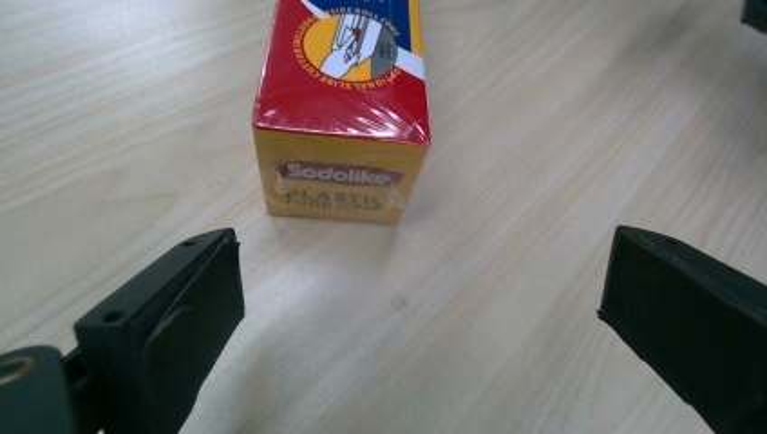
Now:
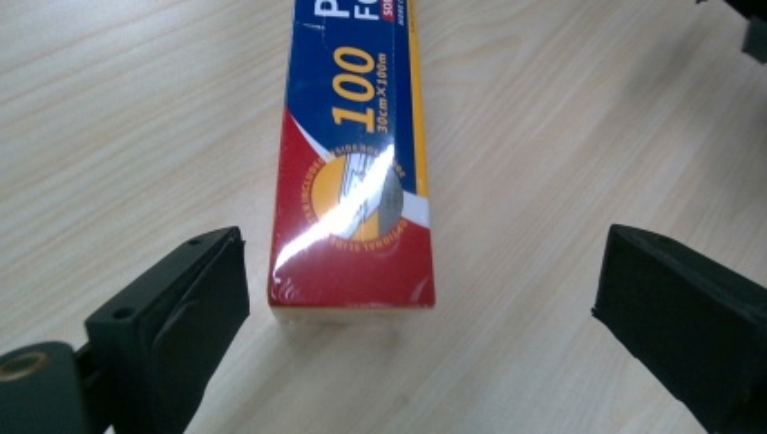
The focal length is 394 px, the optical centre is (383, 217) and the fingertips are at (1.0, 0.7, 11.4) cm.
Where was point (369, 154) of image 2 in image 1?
[364, 15]
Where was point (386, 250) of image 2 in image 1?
[378, 90]
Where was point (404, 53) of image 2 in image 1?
out of view
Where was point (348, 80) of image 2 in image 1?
out of view
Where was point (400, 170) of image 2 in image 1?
[394, 30]
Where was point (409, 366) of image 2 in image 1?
[407, 268]
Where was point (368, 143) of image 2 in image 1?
[363, 7]
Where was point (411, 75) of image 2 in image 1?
out of view
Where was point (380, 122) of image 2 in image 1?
out of view
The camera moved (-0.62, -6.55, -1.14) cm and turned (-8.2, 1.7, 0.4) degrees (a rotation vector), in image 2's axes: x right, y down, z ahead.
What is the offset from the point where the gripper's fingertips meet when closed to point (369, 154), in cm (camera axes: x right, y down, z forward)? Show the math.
Match in image 1: (364, 15)
Lens distortion: small
Corrected for the turn = (364, 15) rotated by (8.2, -1.7, -0.4) degrees = (348, -63)
Shift in y = -63 − 154 = -217 px
Pixels from centre = -63 − 217 = -280 px
Depth = (focal length × move down − pixels from centre × move ahead) / shift = (394 × (-6.55) − (-280) × (-1.14)) / (-217) = (-2580.7 − 319.2) / (-217) = -2899.9 / (-217) = 13.4 cm
Right of the camera = (x − centre x) × depth / focal length = (369 − 383) × 13.4 / 394 = -0.5 cm
Down from the camera = (y − centre y) × depth / focal length = (154 − 217) × 13.4 / 394 = -2.1 cm
From the fingertips = (right, down, depth) − fingertips = (-0.5, -2.1, 13.4) − (1.0, 0.7, 11.4) = (-1.5, -2.8, 2.0) cm
If I closed now, would that point be between the fingertips? no
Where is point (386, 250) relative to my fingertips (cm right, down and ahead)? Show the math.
Match in image 1: (378, 90)
Lens distortion: small
Corrected for the turn = (378, 90) rotated by (8.2, -1.7, -0.4) degrees = (364, 24)
Shift in y = 24 − 250 = -226 px
Pixels from centre = 24 − 217 = -193 px
Depth = (focal length × move down − pixels from centre × move ahead) / shift = (394 × (-6.55) − (-193) × (-1.14)) / (-226) = (-2580.7 − 220.02) / (-226) = -2800.72 / (-226) = 12.4 cm
Right of the camera = (x − centre x) × depth / focal length = (386 − 383) × 12.4 / 394 = 0.1 cm
Down from the camera = (y − centre y) × depth / focal length = (250 − 217) × 12.4 / 394 = 1.0 cm
From the fingertips = (right, down, depth) − fingertips = (0.1, 1.0, 12.4) − (1.0, 0.7, 11.4) = (-0.9, 0.3, 1.0) cm
If I closed now, would that point be between the fingertips? maybe
